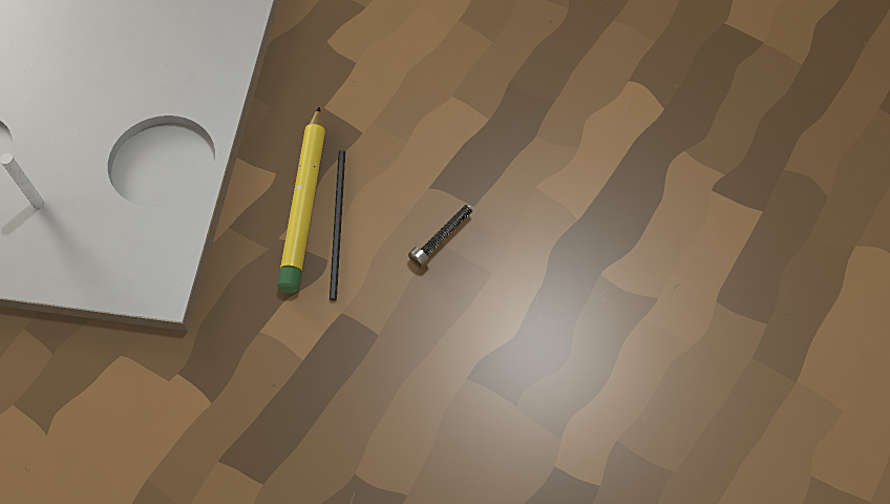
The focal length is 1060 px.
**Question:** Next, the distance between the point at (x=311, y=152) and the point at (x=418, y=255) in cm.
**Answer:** 7

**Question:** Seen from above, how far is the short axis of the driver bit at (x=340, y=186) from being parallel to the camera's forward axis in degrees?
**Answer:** 90

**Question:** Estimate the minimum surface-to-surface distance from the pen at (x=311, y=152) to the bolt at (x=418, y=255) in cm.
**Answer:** 5

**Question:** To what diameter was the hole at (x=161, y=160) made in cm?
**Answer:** 5

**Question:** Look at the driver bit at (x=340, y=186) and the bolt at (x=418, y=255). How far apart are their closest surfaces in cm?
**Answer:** 3

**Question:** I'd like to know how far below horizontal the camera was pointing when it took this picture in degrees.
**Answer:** 63

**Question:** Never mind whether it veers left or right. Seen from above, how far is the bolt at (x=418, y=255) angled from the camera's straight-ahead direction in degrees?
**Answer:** 44

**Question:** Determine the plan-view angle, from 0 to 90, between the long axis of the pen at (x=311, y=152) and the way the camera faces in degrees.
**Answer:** 7

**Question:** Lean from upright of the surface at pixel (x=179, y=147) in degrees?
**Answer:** 90

